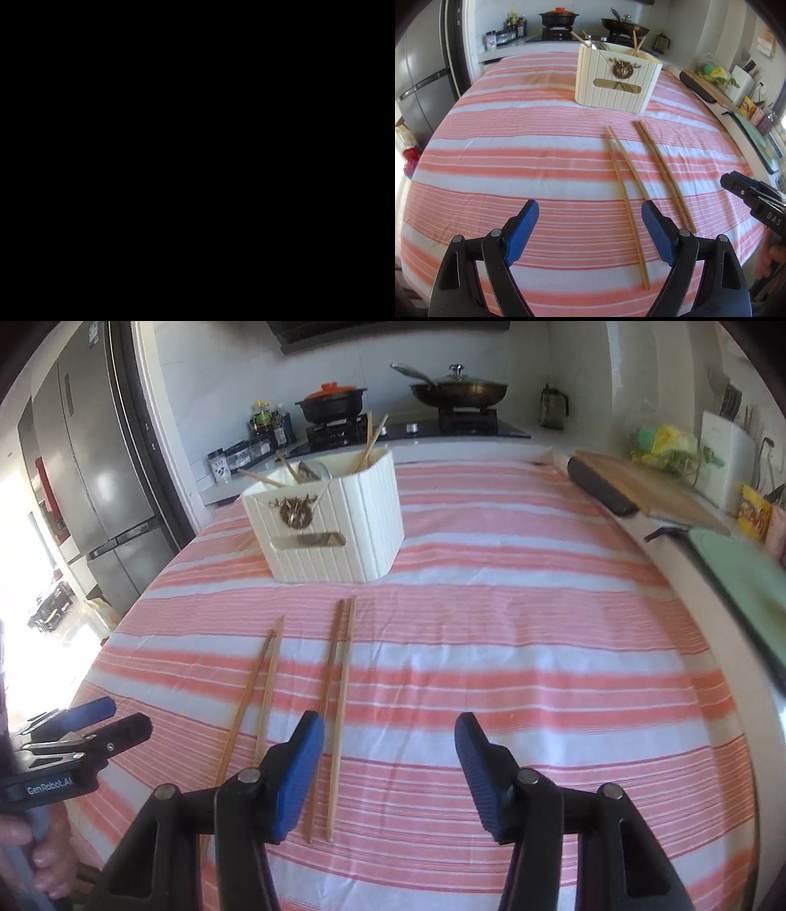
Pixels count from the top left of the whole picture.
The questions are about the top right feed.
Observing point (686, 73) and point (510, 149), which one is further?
point (686, 73)

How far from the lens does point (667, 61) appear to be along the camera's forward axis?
67.8cm

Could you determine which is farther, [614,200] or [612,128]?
[612,128]

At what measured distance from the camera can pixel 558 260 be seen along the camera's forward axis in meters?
0.131

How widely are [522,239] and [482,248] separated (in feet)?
0.091

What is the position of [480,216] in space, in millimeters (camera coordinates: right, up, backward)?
(-134, -69, -141)

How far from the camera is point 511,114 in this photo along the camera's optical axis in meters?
0.255

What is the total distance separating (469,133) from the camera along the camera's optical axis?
0.217 m

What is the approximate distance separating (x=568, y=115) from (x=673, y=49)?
1.148m

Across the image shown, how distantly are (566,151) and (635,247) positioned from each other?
0.530 feet

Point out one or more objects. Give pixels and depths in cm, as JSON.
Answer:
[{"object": "tablecloth", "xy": [517, 146], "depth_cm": 21.3}, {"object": "bronze emblem", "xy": [624, 68], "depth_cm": 22.6}, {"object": "cream ribbed holder", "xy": [614, 80], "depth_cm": 24.9}]

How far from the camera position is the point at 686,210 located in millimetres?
182

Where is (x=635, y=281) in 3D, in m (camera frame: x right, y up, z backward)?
(0.051, -0.133, -0.121)

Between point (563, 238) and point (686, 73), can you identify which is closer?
point (563, 238)

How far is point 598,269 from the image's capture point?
0.426 feet

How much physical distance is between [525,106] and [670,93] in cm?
45.3

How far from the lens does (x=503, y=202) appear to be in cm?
15.9

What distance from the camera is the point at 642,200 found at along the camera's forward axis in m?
0.187
